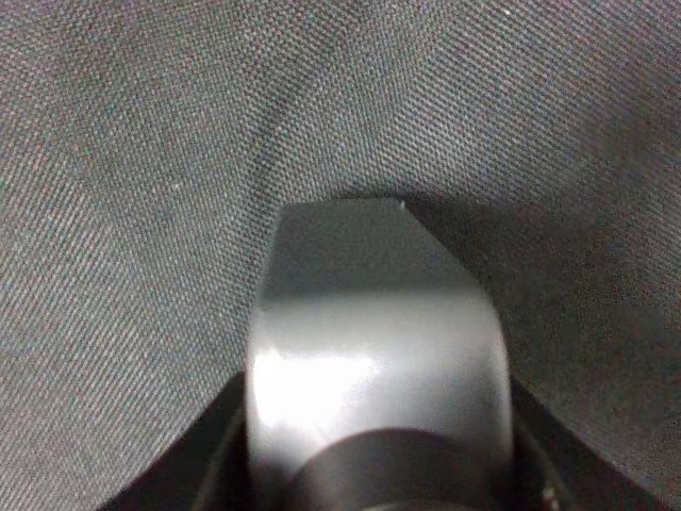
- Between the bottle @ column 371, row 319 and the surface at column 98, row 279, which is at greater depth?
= surface at column 98, row 279
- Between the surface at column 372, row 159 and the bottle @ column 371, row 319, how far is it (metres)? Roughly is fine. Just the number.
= 0.12
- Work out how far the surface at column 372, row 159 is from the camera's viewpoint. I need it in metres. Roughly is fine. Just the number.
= 0.20
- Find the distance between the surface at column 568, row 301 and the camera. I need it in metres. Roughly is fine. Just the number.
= 0.22
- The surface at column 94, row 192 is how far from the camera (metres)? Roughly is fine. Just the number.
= 0.20
